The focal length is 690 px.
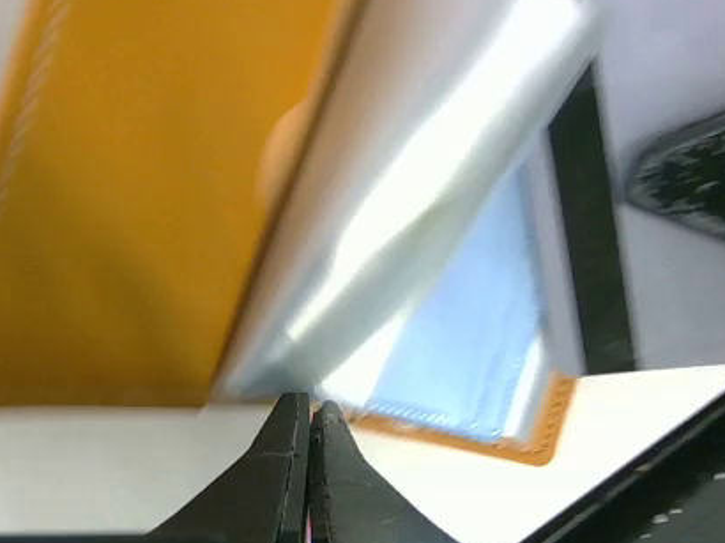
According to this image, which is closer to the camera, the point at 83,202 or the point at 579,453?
the point at 83,202

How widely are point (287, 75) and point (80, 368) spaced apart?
0.070 metres

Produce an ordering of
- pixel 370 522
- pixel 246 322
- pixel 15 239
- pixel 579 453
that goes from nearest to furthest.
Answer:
pixel 370 522 → pixel 15 239 → pixel 246 322 → pixel 579 453

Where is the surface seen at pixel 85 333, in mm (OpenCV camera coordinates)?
(-51, 11, 122)

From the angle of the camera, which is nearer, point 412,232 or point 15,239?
point 15,239

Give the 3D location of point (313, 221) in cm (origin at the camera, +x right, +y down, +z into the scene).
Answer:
(-1.0, -1.0, 13.7)

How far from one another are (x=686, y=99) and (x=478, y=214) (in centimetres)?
4.7

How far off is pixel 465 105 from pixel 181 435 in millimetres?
92

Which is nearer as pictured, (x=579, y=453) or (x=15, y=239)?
(x=15, y=239)

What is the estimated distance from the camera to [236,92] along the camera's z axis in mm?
134

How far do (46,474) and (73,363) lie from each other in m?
0.034

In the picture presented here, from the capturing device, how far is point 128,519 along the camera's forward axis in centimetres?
14.6

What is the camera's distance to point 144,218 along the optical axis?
0.416ft

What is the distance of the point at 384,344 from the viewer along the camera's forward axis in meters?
0.151

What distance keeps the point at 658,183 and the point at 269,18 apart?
87 mm

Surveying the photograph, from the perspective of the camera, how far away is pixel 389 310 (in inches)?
5.84

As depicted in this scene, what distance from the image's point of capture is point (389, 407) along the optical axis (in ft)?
0.535

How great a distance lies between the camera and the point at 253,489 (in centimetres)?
9.1

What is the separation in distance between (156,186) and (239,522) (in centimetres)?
7.1

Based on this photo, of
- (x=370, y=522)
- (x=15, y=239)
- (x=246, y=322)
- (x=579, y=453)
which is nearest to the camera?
(x=370, y=522)

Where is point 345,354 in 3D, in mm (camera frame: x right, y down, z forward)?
(-4, 18, 145)

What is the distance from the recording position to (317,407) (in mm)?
138

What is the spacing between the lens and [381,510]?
0.280ft
